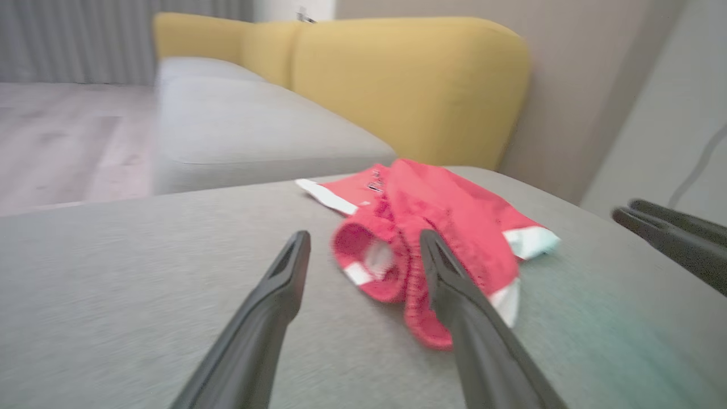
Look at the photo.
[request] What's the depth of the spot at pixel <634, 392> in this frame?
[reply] Approx. 19 cm
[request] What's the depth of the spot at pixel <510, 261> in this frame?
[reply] Approx. 23 cm
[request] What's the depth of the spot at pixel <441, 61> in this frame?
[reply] Approx. 67 cm
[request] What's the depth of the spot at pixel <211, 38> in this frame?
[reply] Approx. 223 cm
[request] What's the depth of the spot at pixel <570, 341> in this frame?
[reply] Approx. 22 cm
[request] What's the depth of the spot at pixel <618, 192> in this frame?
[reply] Approx. 84 cm
